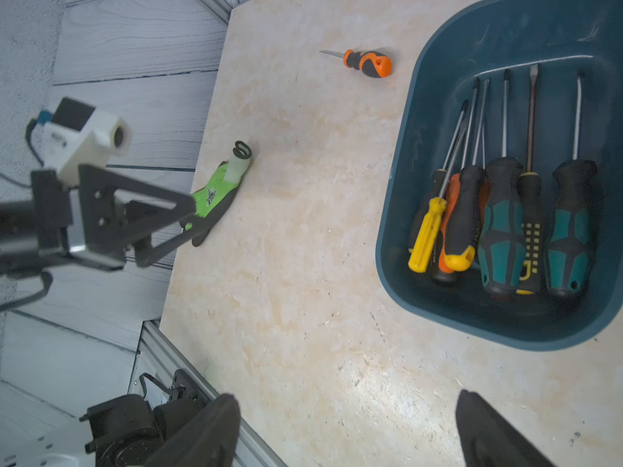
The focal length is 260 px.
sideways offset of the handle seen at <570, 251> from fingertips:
right by 15.9 cm
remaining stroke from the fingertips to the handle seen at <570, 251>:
10.7 cm
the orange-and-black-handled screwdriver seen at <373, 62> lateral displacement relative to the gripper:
right by 2.7 cm
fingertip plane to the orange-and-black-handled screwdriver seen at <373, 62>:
32.4 cm
